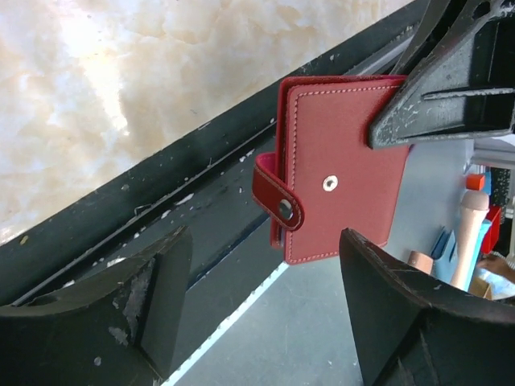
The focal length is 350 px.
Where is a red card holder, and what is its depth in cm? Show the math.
Location: (327, 181)
Endpoints: (329, 76), (331, 255)
Span in pixels = √((331 - 329)² + (255 - 76)²) = 179 px
Physical span ≈ 10.3 cm
Depth = focal length · physical span / span in pixels = 350 · 10.3 / 179 = 20.1 cm
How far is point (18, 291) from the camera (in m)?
0.195
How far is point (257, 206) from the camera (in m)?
0.301
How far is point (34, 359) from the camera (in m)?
0.054
